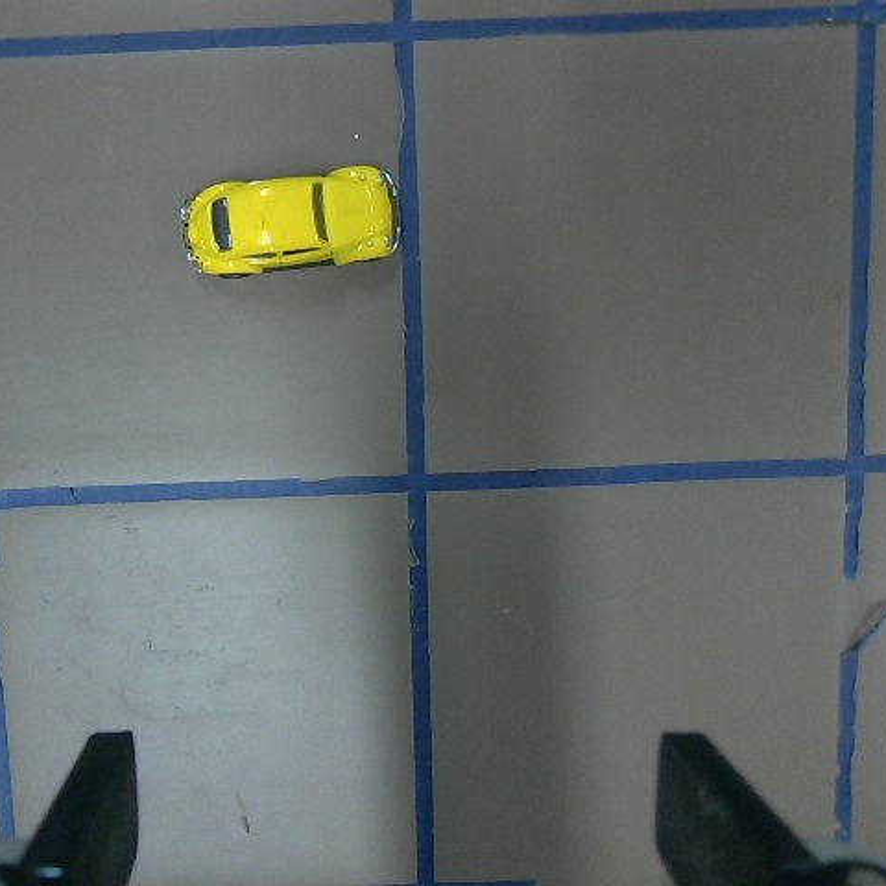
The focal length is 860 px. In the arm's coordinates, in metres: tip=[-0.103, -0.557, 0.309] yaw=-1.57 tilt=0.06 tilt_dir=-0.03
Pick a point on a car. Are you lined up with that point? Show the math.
Car: pixel (264, 226)
Going straight down, the gripper lands at: (350, 520)
Gap right in the image ≈ -0.041 m
Gap up in the image ≈ 0.153 m
Image right, in the arm's axes = (cos(yaw), sin(yaw)) = (cos(-1.57), sin(-1.57)) = (0.001, -1.000)
Image up, in the arm's axes = (-sin(yaw), cos(yaw)) = (1.000, 0.001)
Move = gap right × image right + gap up × image up = -0.041 × (0.001, -1.000) + 0.153 × (1.000, 0.001) = (0.153, 0.041) m
New position = tip + move = (-0.103, -0.557) + (0.153, 0.041) = (0.050, -0.516) m
Distance to move = √(0.153² + 0.041²) = 0.158 m
Lined up (within 0.02 m)? 0.158 ≥ 0.02, so no
